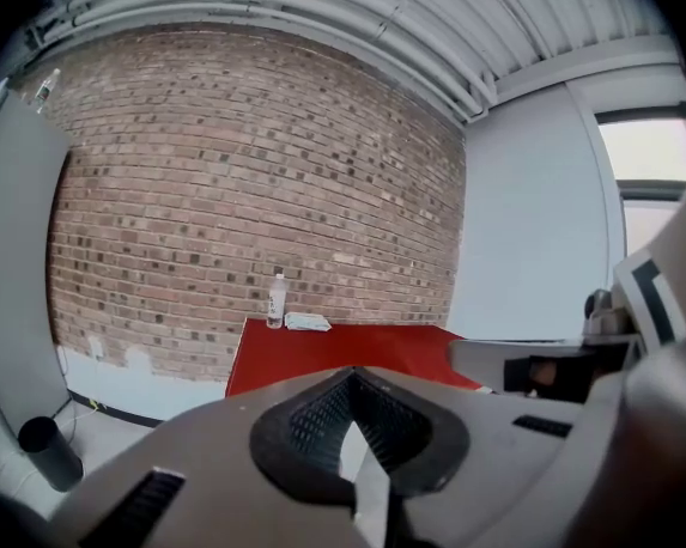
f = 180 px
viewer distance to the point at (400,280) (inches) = 42.8
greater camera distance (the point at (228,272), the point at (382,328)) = point at (382,328)
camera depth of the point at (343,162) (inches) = 34.5
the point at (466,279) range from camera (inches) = 48.7
